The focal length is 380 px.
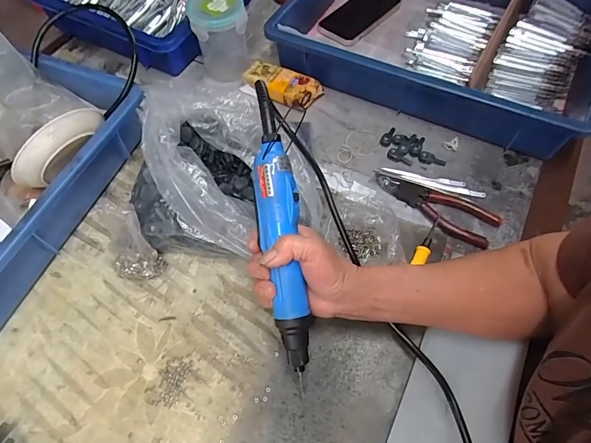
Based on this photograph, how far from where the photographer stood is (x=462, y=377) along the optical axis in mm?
356

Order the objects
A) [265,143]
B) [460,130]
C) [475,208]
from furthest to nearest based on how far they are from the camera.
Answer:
[460,130]
[475,208]
[265,143]

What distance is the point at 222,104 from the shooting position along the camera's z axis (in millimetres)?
399

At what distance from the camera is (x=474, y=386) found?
35.1cm

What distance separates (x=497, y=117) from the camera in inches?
17.50

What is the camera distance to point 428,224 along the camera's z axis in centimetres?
44.8

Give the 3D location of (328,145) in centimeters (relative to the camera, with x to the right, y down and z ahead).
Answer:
(4.4, -10.2, 51.4)

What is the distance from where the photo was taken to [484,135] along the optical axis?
0.484 m

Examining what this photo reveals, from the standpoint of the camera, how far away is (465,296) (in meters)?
0.337

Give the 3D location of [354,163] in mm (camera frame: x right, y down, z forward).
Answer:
(76, -76, 497)

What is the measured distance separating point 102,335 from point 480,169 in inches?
18.91

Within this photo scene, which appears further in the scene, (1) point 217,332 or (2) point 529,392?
(1) point 217,332

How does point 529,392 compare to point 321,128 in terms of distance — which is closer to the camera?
point 529,392

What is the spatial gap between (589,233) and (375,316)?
0.592 ft

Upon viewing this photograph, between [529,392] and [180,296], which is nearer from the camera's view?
[529,392]

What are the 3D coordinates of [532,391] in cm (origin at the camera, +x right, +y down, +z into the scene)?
(17.8, 12.8, 28.6)

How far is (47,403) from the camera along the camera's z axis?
0.370m

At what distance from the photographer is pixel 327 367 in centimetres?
37.6

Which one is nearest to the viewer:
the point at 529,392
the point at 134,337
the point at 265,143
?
the point at 529,392

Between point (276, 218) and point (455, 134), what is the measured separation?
0.299 m

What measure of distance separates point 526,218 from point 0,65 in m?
0.617

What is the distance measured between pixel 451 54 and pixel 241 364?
0.493 metres

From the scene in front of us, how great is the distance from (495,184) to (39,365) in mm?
546
